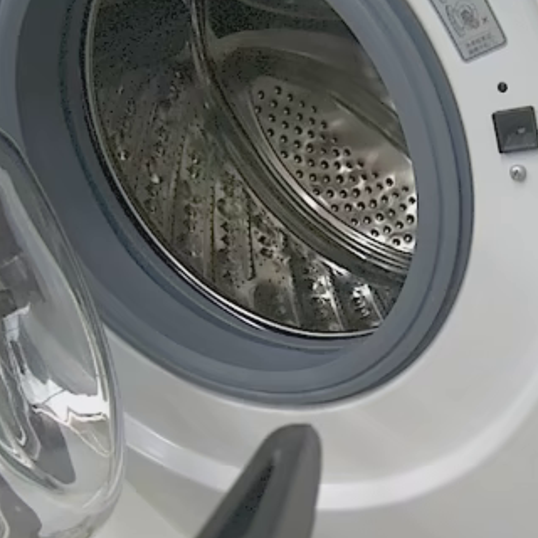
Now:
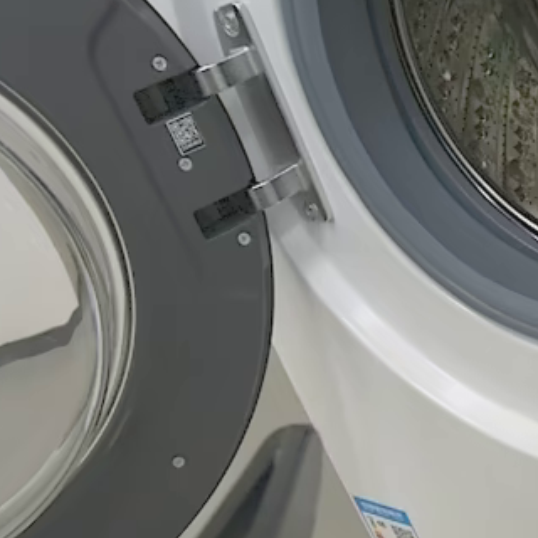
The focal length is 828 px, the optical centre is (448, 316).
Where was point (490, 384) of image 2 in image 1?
[200, 442]
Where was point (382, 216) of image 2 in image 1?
[93, 302]
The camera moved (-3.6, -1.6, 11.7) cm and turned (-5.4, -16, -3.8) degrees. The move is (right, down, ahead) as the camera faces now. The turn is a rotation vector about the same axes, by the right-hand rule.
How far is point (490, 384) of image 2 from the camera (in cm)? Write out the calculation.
Same point in image 1: (200, 442)
Lens distortion: small
With the camera's turn undone = (200, 442) rotated by (5.4, 16, 3.8) degrees = (435, 351)
Parallax in x = 435 − 490 = -55 px
Pixels from centre = 435 − 448 = -13 px
Depth = (focal length × move right − pixels from centre × move ahead) / parallax = (828 × (-3.6) − (-13) × 11.7) / (-55) = (-2980.8 − (-152.1)) / (-55) = -2828.7 / (-55) = 51.4 cm
